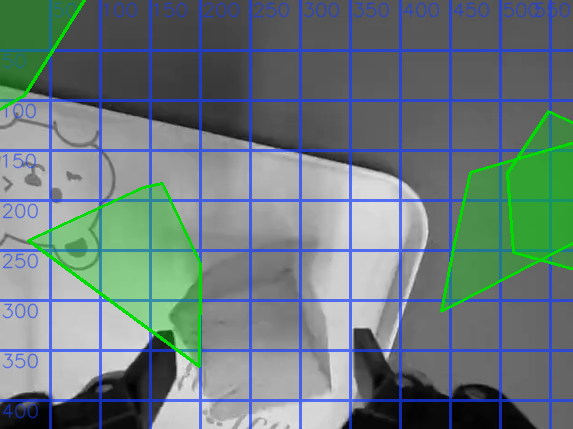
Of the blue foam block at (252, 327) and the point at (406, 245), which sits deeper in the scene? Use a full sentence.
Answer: Of the pair the blue foam block at (252, 327) and the point at (406, 245), the one farther out is the point at (406, 245).
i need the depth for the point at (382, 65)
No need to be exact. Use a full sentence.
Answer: The camera is separated from the point at (382, 65) by 0.18 m.
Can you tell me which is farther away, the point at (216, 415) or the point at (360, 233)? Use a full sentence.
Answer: Ranking the point at (216, 415) and the point at (360, 233) by depth, the farther comes out as the point at (360, 233).
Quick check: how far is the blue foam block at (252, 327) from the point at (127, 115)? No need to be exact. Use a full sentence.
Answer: The blue foam block at (252, 327) and the point at (127, 115) sit about 0.13 m from each other.
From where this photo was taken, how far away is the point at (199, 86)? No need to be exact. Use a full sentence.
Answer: The distance from the camera to the point at (199, 86) is 0.19 m.
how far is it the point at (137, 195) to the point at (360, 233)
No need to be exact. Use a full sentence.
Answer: The vector from the point at (137, 195) to the point at (360, 233) has a length of 0.13 m.
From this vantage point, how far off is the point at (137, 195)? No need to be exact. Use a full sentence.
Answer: The distance from the camera to the point at (137, 195) comes out to 0.21 m.
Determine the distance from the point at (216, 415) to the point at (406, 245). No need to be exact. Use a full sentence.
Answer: distance from the point at (216, 415) to the point at (406, 245) is roughly 0.13 m
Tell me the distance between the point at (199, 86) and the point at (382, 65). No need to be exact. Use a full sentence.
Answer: The 3D distance between the point at (199, 86) and the point at (382, 65) comes to 0.10 m.
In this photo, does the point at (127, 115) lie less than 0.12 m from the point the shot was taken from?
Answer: No
